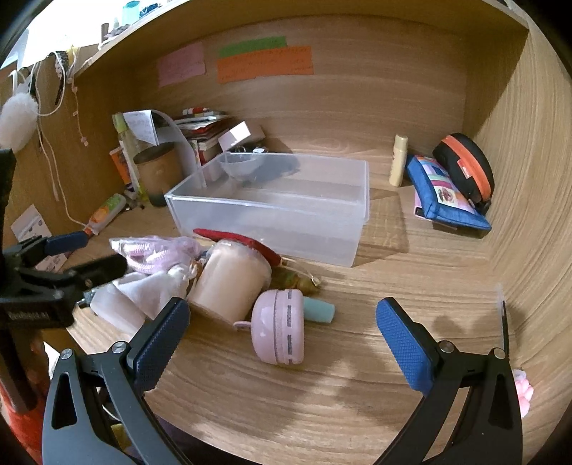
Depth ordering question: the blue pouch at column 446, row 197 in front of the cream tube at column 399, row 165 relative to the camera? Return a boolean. True
